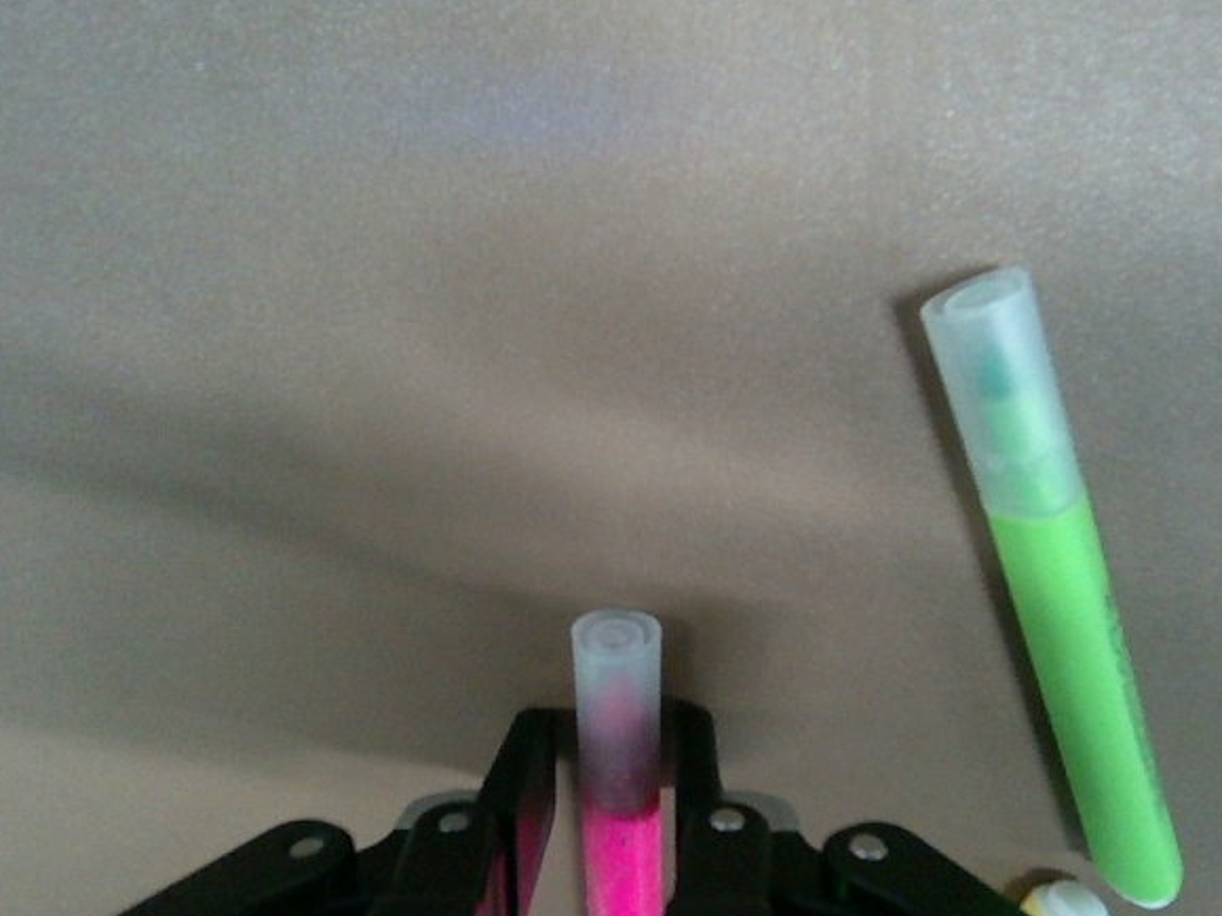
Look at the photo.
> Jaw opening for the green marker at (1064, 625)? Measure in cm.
I'd put it at 1.5 cm.
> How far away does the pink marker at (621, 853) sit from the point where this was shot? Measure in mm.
Its depth is about 154 mm.
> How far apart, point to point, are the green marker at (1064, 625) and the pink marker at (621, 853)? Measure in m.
Around 0.090 m.
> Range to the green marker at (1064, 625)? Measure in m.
The green marker at (1064, 625) sits about 0.136 m away.
